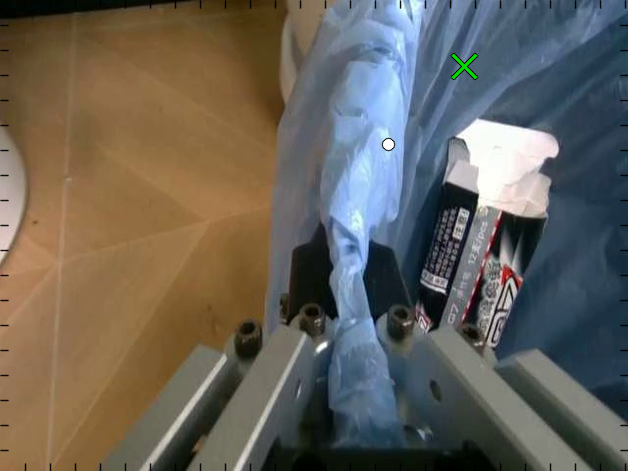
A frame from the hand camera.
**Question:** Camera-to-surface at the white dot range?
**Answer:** 9.7 cm

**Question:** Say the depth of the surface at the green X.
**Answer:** 16.3 cm

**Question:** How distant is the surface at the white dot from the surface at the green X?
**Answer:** 9.9 cm

